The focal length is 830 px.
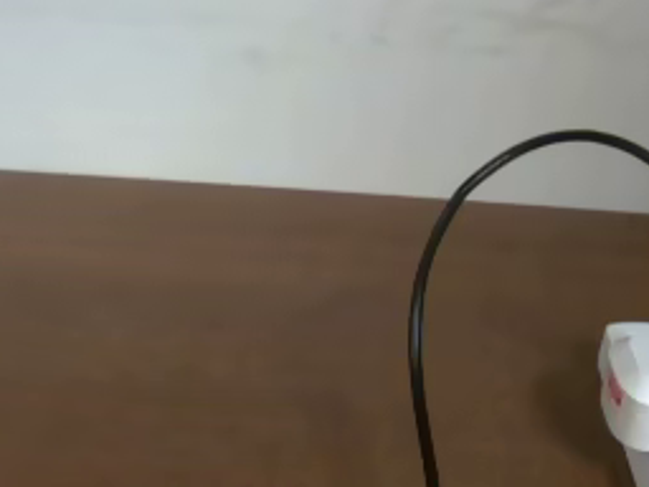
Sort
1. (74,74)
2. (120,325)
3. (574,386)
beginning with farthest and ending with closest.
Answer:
(74,74) > (120,325) > (574,386)

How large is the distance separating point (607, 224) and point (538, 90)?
10.9 centimetres

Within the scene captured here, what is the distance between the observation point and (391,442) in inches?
14.81

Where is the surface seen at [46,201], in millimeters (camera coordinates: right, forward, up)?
(-200, 590, 30)

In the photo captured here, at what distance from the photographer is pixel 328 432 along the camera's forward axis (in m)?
0.381

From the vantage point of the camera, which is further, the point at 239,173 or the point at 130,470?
the point at 239,173

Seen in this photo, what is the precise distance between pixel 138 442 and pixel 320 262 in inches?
7.75

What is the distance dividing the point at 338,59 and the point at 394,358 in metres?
0.243

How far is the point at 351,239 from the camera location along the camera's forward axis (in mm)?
560

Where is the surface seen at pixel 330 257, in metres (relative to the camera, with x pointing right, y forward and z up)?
(0.004, 0.536, -0.010)

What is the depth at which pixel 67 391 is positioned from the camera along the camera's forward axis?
0.397 m

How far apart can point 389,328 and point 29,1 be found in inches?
13.65

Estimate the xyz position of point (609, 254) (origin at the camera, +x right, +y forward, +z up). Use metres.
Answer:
(0.192, 0.560, -0.008)

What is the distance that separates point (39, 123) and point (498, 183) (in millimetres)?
346

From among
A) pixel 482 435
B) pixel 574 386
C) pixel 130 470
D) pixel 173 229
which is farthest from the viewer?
pixel 173 229

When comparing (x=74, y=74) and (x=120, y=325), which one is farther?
(x=74, y=74)

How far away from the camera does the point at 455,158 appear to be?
61.2cm

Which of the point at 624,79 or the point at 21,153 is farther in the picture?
the point at 21,153

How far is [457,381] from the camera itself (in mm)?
422

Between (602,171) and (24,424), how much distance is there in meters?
0.438

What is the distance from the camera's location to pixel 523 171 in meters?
0.613

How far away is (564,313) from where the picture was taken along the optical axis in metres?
0.488

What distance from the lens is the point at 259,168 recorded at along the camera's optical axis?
0.624 metres
